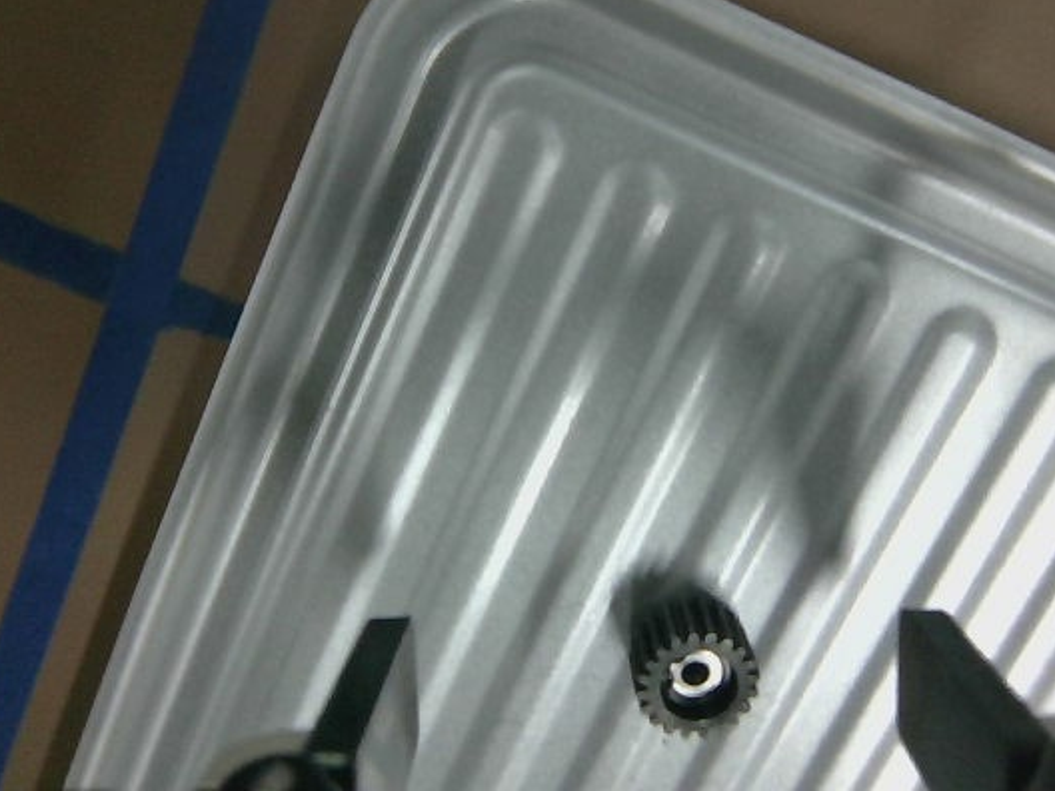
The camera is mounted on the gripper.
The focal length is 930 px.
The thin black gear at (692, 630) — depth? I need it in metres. 0.157 metres
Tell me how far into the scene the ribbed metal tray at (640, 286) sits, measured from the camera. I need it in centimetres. 15.7 centimetres
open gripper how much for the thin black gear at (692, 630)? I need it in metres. 0.020 metres
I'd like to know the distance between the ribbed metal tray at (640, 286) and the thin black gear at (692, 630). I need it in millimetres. 59 millimetres
